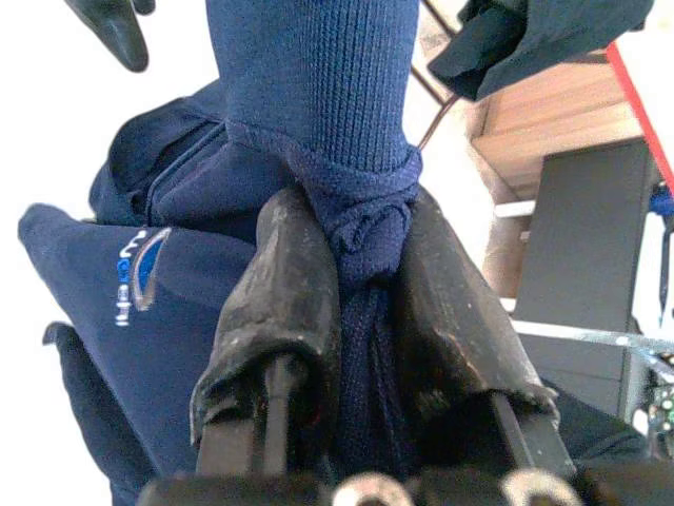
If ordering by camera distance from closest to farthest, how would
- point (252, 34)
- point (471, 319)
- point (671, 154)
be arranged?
point (471, 319)
point (252, 34)
point (671, 154)

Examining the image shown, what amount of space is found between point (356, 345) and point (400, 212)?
0.021 metres

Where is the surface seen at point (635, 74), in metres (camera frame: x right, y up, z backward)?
(0.482, 0.278, -0.684)

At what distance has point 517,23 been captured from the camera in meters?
0.545

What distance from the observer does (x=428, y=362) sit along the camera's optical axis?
56mm

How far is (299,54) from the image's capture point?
0.222 ft

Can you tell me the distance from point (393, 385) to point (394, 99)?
0.043 metres

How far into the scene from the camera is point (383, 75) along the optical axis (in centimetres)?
6.5

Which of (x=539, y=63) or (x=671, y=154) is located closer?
(x=539, y=63)

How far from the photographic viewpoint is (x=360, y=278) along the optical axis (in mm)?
64

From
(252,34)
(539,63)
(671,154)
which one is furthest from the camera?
(671,154)

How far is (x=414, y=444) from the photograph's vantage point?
0.189 ft

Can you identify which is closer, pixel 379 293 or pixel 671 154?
pixel 379 293

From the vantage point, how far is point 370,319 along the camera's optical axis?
0.063m

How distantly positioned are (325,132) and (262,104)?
0.022m

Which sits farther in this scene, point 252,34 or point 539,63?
point 539,63

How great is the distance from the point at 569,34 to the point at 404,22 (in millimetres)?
605

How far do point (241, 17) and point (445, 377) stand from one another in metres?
0.077

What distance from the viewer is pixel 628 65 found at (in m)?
0.670

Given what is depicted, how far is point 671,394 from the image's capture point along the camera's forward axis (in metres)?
1.108

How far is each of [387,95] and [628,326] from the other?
1.312 metres

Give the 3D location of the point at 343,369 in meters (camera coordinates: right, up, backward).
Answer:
(0.001, -0.018, -0.060)

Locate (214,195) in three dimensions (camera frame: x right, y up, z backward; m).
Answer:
(-0.034, 0.014, -0.117)
